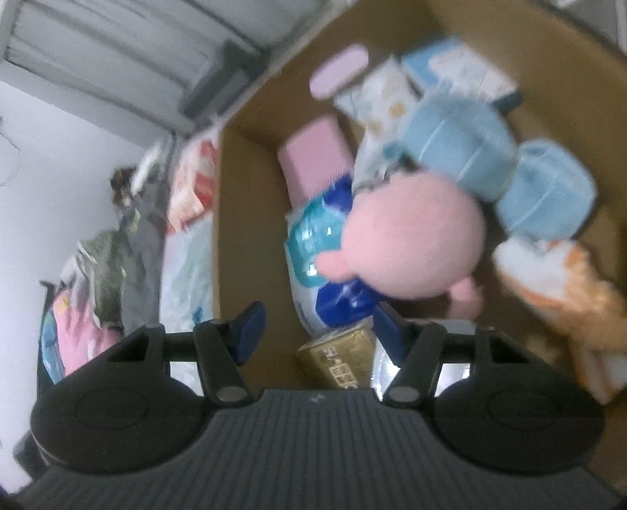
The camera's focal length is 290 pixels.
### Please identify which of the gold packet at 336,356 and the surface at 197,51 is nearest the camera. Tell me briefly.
The gold packet at 336,356, by the look of it.

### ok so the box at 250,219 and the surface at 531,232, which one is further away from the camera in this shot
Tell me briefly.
The box at 250,219, I'd say.

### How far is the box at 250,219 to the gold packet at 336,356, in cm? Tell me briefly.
Just about 14.5 cm.

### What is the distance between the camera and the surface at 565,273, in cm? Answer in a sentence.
I'd estimate 12.2 cm.

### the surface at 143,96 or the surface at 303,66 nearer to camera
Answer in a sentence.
The surface at 303,66 is closer to the camera.

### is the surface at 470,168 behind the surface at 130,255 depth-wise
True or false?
false

